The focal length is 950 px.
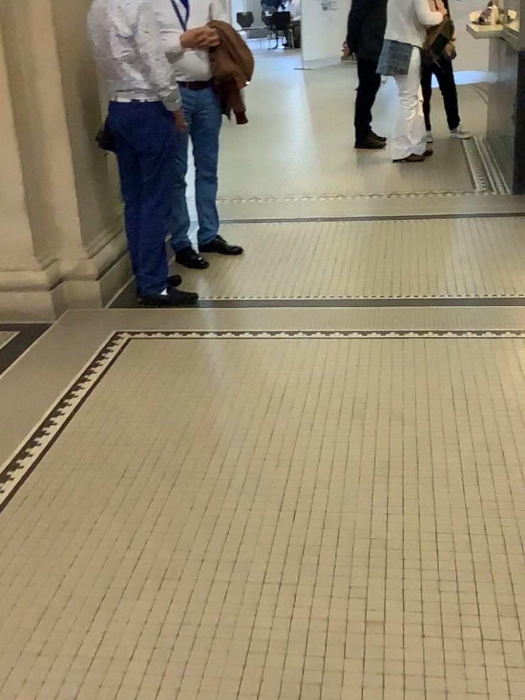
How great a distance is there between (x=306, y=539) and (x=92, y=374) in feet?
5.00

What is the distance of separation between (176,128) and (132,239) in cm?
57

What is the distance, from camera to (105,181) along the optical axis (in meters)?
4.96

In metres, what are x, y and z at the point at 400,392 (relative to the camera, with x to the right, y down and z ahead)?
(0.51, 0.16, 3.54)

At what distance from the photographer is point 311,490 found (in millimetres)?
2890

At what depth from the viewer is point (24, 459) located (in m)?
3.19

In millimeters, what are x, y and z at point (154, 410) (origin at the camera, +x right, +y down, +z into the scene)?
(-397, 220, 3498)

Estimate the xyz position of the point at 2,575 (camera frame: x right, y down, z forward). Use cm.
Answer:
(-70, 60, 255)

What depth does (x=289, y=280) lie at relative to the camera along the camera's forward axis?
4836 millimetres

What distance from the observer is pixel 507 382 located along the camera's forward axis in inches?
140

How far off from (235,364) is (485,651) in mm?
1911

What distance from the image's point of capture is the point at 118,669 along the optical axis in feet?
7.16

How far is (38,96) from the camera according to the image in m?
4.34

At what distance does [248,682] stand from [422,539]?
713 millimetres

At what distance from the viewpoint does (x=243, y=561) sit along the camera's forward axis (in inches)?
101

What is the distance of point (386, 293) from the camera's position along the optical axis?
4.59m
